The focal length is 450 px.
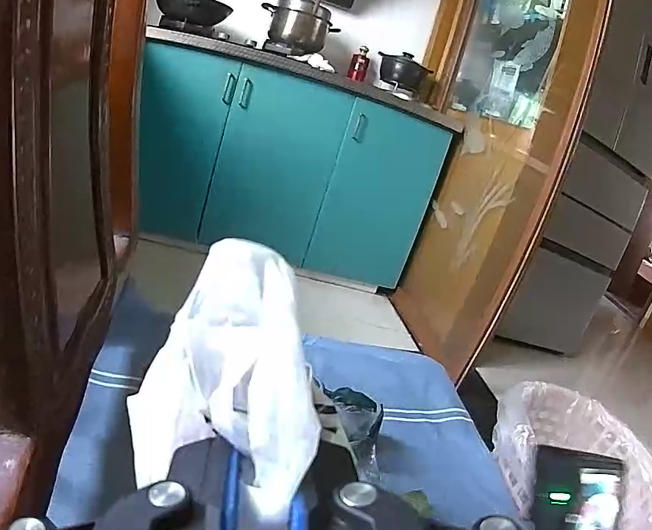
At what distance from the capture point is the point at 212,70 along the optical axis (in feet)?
4.607

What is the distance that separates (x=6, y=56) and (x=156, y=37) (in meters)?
1.422

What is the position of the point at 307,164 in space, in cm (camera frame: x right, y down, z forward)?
(-6.0, -36.3, 161.2)

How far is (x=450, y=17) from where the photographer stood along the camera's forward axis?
6.138ft

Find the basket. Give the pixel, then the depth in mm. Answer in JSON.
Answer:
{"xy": [586, 433], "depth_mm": 526}

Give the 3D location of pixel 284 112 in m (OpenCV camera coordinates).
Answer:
(-0.134, -0.532, 1.519)

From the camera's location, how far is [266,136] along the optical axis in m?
1.539

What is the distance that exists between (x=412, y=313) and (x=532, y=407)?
4.035 ft

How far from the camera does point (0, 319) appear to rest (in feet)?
0.525

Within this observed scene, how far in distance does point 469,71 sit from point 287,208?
980 millimetres

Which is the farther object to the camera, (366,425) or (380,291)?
(380,291)

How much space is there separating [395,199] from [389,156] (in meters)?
0.174

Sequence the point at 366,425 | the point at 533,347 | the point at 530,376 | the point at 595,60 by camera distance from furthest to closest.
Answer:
the point at 533,347
the point at 530,376
the point at 595,60
the point at 366,425

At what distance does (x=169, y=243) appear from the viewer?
1.629m

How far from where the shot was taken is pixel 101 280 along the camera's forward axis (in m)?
0.322

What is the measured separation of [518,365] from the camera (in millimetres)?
1768

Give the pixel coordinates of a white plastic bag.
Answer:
(233, 352)

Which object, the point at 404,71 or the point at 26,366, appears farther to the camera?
the point at 404,71

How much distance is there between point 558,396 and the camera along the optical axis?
528 mm
